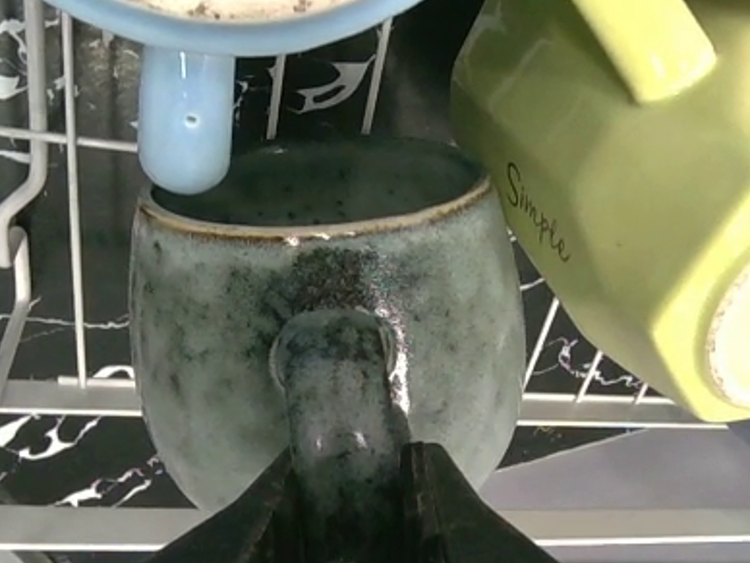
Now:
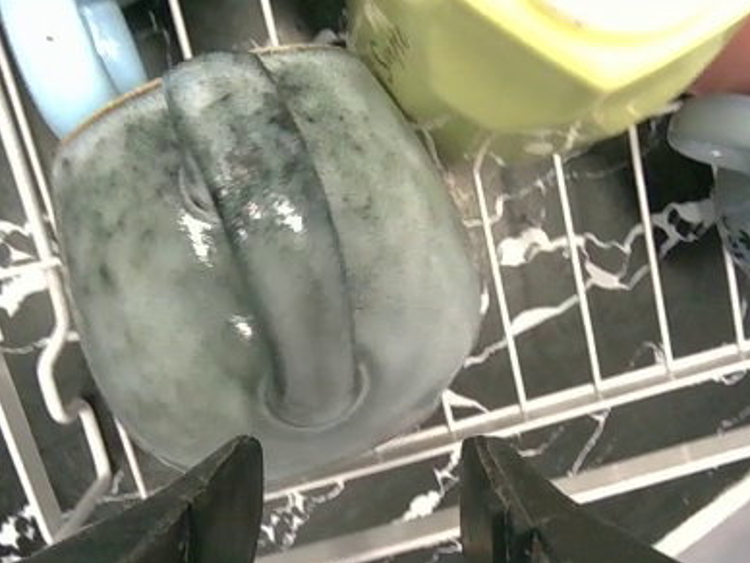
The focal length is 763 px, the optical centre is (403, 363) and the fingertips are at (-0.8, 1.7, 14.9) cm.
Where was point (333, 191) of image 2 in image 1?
[413, 396]
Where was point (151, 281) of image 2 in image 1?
[219, 422]
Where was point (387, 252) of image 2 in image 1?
[451, 422]
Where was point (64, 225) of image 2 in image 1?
[143, 299]
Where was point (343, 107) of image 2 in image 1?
[452, 298]
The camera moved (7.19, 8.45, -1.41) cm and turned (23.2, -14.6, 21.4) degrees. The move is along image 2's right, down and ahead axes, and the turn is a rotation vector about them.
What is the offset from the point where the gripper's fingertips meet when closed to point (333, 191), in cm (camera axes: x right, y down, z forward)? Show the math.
Match in image 1: (413, 396)
Lens distortion: small
Corrected for the turn = (413, 396) rotated by (-23.2, 14.6, -21.4) degrees = (700, 685)
Parallax in y = 685 - 191 = 494 px
Pixels from centre = 685 - 363 = 322 px
Depth = (focal length * move down - pixels from centre * move ahead) / parallax = (763 * 8.45 - 322 * (-1.41)) / 494 = (6447.35 - (-454.02)) / 494 = 6901.37 / 494 = 14.0 cm
Right of the camera = (x - centre x) * depth / focal length = (333 - 403) * 14.0 / 763 = -1.3 cm
Down from the camera = (y - centre y) * depth / focal length = (191 - 363) * 14.0 / 763 = -3.2 cm
From the fingertips = (right, down, depth) - fingertips = (-1.3, -3.2, 14.0) - (-0.8, 1.7, 14.9) = (-0.5, -4.9, -0.9) cm
Between the fingers? no
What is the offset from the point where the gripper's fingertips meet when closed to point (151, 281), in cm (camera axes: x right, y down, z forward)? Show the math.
Match in image 1: (219, 422)
Lens distortion: small
Corrected for the turn = (219, 422) rotated by (-23.2, 14.6, -21.4) degrees = (504, 786)
Parallax in y = 786 - 281 = 505 px
Pixels from centre = 786 - 363 = 423 px
Depth = (focal length * move down - pixels from centre * move ahead) / parallax = (763 * 8.45 - 423 * (-1.41)) / 505 = (6447.35 - (-596.43)) / 505 = 7043.78 / 505 = 13.9 cm
Right of the camera = (x - centre x) * depth / focal length = (151 - 403) * 13.9 / 763 = -4.6 cm
Down from the camera = (y - centre y) * depth / focal length = (281 - 363) * 13.9 / 763 = -1.5 cm
From the fingertips = (right, down, depth) - fingertips = (-4.6, -1.5, 13.9) - (-0.8, 1.7, 14.9) = (-3.8, -3.2, -1.0) cm
Between the fingers? no
